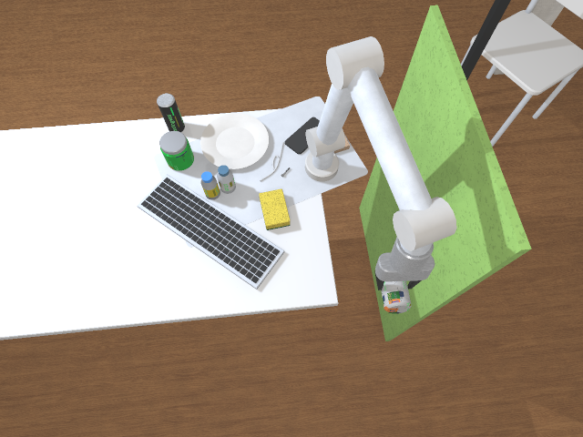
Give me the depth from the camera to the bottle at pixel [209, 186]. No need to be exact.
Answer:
1.1 m.
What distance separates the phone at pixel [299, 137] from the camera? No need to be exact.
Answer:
1.3 m.
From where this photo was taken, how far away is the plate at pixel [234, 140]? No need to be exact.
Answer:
1.3 m.
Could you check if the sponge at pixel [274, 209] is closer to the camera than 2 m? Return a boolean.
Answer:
True
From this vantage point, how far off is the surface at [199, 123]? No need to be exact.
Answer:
1.3 m.
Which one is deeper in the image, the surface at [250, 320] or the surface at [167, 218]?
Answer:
The surface at [250, 320].
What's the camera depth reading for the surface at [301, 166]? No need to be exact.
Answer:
1.2 m.
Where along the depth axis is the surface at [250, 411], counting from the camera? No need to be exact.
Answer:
1.7 m.
